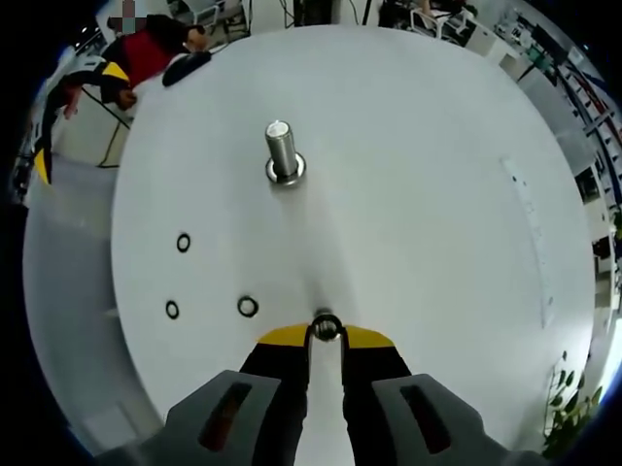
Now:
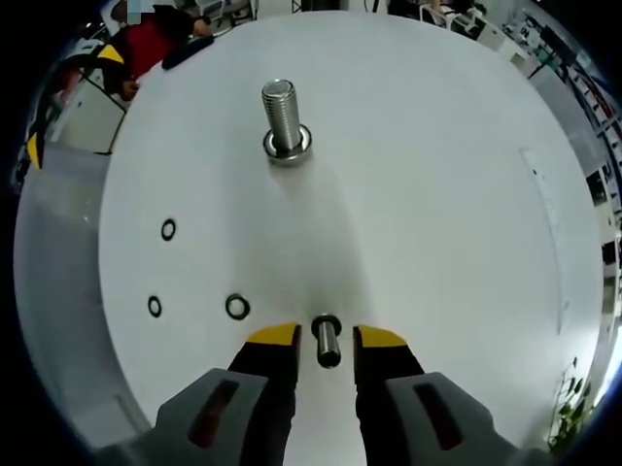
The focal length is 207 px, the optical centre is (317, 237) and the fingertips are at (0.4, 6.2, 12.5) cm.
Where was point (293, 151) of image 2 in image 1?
[291, 177]
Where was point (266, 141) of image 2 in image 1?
[268, 167]
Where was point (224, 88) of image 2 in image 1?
[225, 109]
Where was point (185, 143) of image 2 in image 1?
[191, 162]
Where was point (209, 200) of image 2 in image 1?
[218, 216]
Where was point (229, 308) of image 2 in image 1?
[241, 308]
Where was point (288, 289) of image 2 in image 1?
[289, 290]
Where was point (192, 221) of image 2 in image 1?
[204, 234]
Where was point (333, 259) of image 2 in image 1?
[327, 266]
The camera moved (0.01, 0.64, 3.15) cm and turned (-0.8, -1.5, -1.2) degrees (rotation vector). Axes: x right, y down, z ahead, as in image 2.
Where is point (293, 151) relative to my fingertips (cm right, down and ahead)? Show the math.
In image 1: (291, 177)
Lens distortion: too large to triangulate
Depth by eye ≈ 13.5 cm
Right of the camera ≈ -1.6 cm
Down from the camera ≈ -6.0 cm
From the fingertips = (right, down, depth) - fingertips = (-1.6, -6.0, 13.5) - (0.4, 6.2, 12.5) = (-2.0, -12.2, 1.0) cm
Would the fingertips close on that exact spot? no
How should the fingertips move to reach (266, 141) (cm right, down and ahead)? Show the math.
In image 1: (268, 167)
Lens distortion: too large to triangulate
Depth by eye ≈ 14.0 cm
Right of the camera ≈ -3.8 cm
Down from the camera ≈ -7.2 cm
From the fingertips = (right, down, depth) - fingertips = (-3.8, -7.2, 14.0) - (0.4, 6.2, 12.5) = (-4.2, -13.4, 1.5) cm
Would the fingertips close on that exact spot? no
